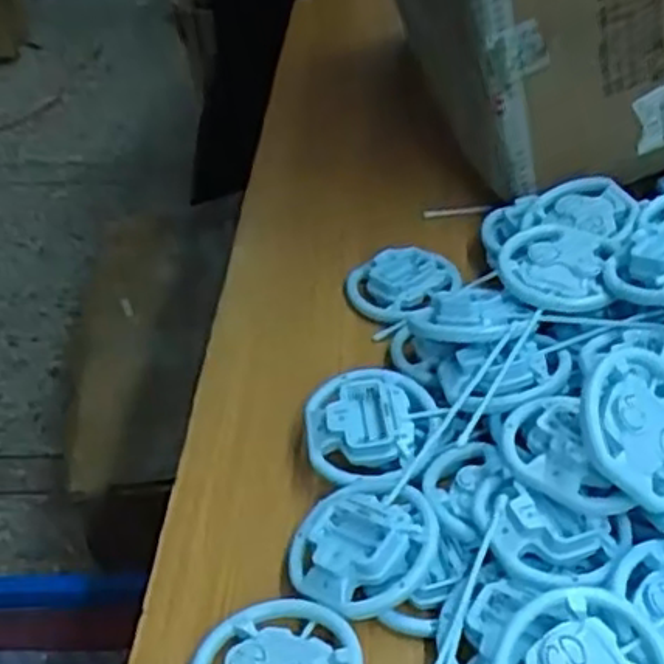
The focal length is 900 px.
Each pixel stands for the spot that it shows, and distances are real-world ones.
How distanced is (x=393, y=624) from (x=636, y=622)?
156mm

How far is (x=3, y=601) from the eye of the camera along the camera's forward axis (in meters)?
1.038

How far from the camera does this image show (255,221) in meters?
1.085

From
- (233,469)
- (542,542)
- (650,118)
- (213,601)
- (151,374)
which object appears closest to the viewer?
(542,542)

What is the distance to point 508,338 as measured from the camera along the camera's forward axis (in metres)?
0.685

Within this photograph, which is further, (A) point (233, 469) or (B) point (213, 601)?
(A) point (233, 469)

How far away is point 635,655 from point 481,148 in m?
0.603

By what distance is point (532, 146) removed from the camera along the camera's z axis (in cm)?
88.9

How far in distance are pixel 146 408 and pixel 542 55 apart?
857 mm

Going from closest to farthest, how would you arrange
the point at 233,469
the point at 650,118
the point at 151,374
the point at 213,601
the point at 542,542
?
1. the point at 542,542
2. the point at 213,601
3. the point at 233,469
4. the point at 650,118
5. the point at 151,374

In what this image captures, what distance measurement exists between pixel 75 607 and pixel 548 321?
65.3 centimetres

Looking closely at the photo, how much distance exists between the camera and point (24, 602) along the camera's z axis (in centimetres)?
103.5

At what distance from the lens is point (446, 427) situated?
666 mm

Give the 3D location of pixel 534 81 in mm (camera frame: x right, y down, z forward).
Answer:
(190, -234, 847)

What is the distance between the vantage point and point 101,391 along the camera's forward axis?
5.229 feet

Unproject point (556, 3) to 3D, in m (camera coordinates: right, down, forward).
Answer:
(0.197, -0.287, 0.797)

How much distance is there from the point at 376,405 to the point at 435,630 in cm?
17.8

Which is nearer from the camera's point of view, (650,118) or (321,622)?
(321,622)

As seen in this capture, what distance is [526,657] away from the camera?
50.4 cm

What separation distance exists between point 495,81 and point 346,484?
42.1cm

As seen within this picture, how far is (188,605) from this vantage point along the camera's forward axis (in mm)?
619

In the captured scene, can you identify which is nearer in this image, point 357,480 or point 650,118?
point 357,480

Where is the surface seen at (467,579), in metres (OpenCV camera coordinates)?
(0.089, 0.161, 0.572)
